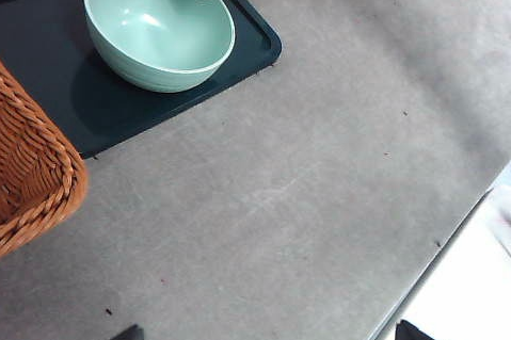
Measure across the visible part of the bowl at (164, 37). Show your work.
True size ≈ 12.2 cm
Opposite edges: (89, 28), (234, 28)
Size in pixels = 234 − 89 = 145 px
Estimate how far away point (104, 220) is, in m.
0.360
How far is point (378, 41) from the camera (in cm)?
59.5
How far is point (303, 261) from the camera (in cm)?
41.4
